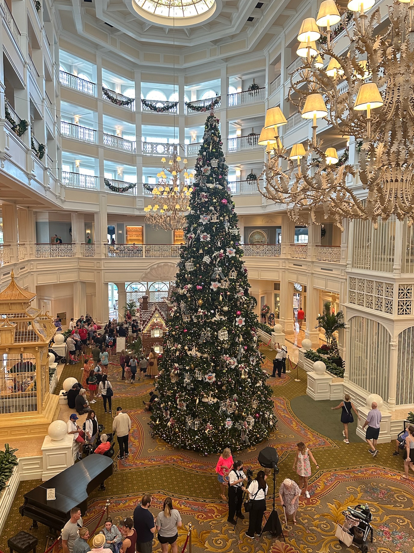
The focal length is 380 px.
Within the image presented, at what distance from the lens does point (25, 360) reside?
9.09 m

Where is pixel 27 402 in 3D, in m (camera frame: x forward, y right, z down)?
(8.75, -4.13, 2.89)

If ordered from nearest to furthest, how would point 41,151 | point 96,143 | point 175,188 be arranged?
point 41,151 → point 175,188 → point 96,143

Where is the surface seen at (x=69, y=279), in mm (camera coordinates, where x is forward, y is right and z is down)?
(21071, -7646, 138)

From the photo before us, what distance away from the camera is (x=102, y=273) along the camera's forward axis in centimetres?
2133

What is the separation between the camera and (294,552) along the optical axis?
5.71 m

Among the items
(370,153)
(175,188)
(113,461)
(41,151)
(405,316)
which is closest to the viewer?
(370,153)

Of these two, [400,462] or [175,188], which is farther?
[175,188]

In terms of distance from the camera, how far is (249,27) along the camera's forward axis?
19.5 m

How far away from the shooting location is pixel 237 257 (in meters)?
8.93

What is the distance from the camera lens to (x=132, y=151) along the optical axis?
23.6 metres

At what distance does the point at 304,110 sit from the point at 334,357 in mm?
10725

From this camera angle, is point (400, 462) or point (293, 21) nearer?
point (400, 462)

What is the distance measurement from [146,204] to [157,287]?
5.95 metres

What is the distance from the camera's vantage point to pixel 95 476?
21.8ft

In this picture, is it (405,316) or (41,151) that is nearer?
(405,316)

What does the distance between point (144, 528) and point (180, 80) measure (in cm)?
2423

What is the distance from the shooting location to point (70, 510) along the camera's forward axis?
5.59m

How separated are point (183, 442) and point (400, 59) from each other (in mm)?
8106

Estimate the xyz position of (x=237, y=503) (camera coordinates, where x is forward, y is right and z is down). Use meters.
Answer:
(6.42, 0.52, 3.84)

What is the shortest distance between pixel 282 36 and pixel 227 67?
482 cm

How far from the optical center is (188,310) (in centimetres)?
883

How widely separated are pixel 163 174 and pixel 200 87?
506 inches
